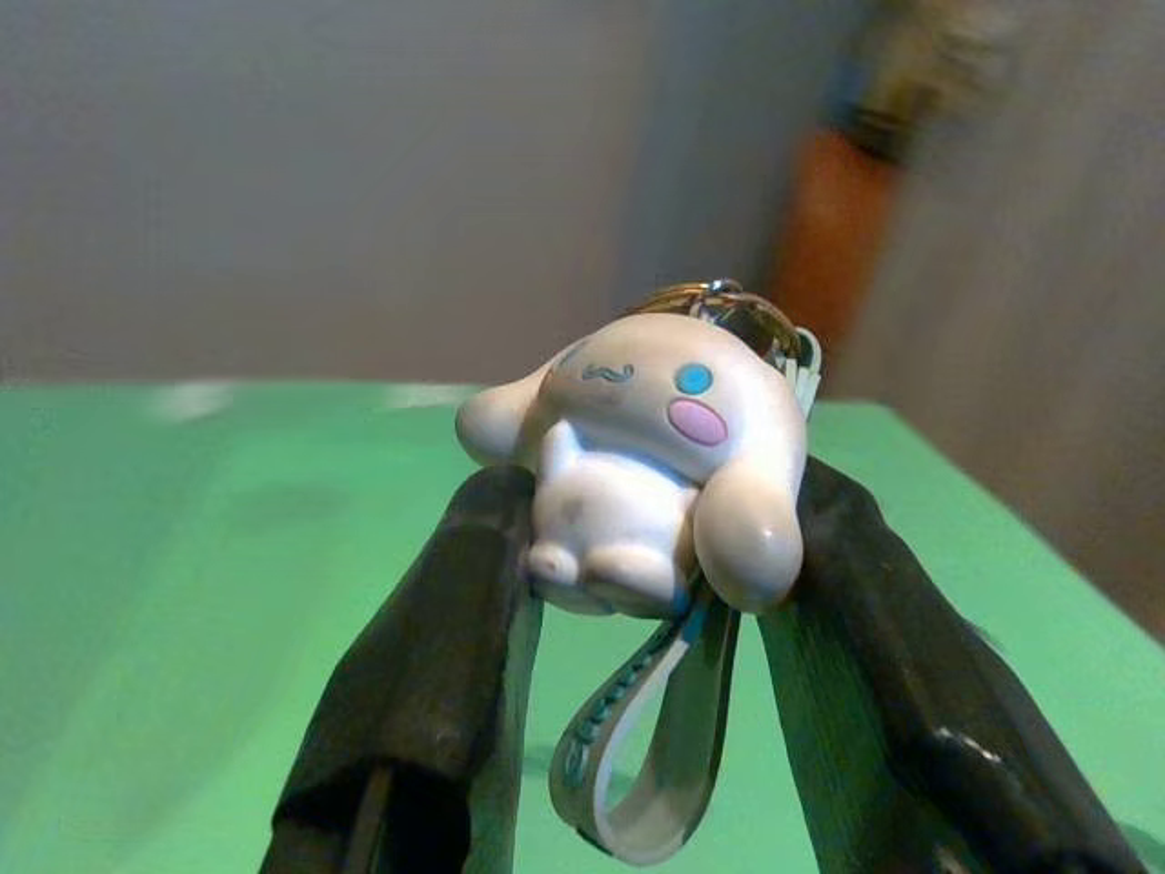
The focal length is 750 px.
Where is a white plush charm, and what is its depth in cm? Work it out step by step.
Pixel: (658, 432)
Opposite edges: (534, 543), (800, 410)
Apparent span = √((800 - 534)² + (543 - 410)²) = 297 px
Actual span ≈ 3.7 cm
Depth = focal length · actual span / apparent span = 750 · 3.7 / 297 = 9.3 cm
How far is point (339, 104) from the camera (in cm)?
80.7
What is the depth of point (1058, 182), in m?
0.779
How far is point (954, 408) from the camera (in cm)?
88.4
